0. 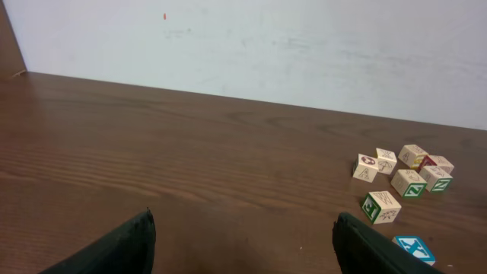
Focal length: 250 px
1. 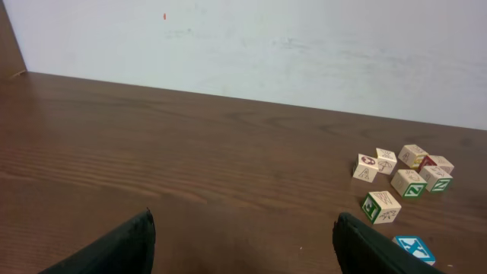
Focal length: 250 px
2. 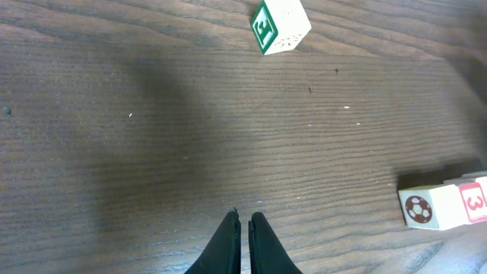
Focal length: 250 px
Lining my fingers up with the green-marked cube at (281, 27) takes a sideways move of 0.026 metres right.
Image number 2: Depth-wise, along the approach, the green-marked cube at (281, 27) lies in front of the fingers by 0.122 metres.
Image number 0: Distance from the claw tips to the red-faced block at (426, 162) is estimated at 0.446 metres.
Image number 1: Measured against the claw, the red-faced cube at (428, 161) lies right.
